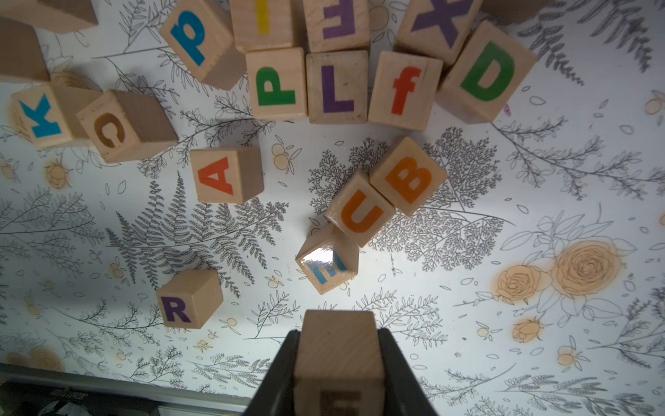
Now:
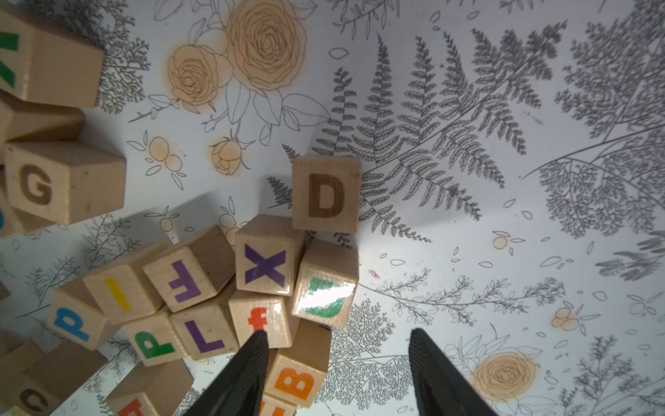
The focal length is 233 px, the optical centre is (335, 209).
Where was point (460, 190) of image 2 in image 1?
[642, 28]
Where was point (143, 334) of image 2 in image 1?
[268, 71]
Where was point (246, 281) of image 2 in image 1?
[413, 28]
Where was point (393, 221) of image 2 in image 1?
[554, 47]
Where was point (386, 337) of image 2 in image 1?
[486, 190]
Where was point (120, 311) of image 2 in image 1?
[253, 31]
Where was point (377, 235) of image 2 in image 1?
hidden
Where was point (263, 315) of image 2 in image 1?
[413, 79]
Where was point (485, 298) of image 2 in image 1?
[607, 171]
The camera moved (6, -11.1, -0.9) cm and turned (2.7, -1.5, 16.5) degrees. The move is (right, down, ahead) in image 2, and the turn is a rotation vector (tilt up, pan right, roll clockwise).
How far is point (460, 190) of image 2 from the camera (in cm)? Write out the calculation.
Match in image 1: (642, 28)
Lens distortion: small, but non-square pixels can throw off triangulation
Depth ~ 12.7 cm
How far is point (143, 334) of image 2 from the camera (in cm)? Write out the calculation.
Match in image 1: (268, 71)
Lens distortion: small, but non-square pixels can throw off triangulation
Depth ~ 12.9 cm
